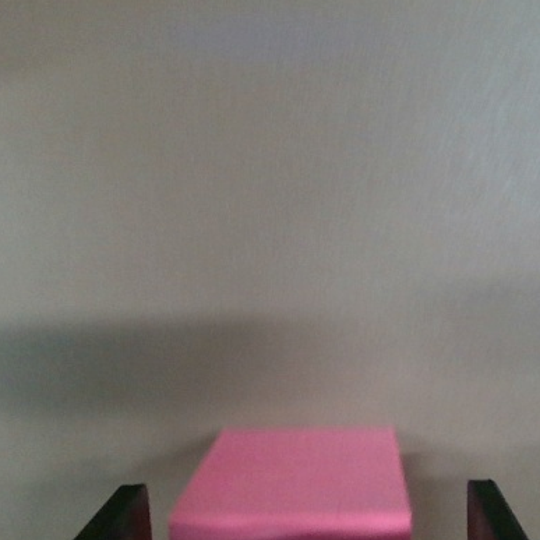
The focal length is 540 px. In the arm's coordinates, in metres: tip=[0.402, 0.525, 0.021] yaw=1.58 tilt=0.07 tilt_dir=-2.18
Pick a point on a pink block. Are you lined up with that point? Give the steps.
Pink block: pixel (292, 519)
Going straight down, the gripper lands at: (311, 489)
Offset right in the image ≈ -0.001 m
Offset up in the image ≈ 0.008 m (measured in the arm's xy plane; from this camera angle, the point appears below the landing spot)
Image right, in the arm's axes = (cos(yaw), sin(yaw)) = (cos(1.58), sin(1.58)) = (-0.009, 1.000)
Image up, in the arm's axes = (-sin(yaw), cos(yaw)) = (-1.000, -0.009)
Move = offset right · image right + offset up · image up = -0.001 · (-0.009, 1.000) + 0.008 · (-1.000, -0.009) = (-0.008, -0.001) m
Goal = tip + move = (0.402, 0.525) + (-0.008, -0.001) = (0.394, 0.524) m
Length of the move = √((-0.008)² + (-0.001)²) = 0.008 m
Lined up (within 0.02 m)? 0.008 < 0.02, so yes
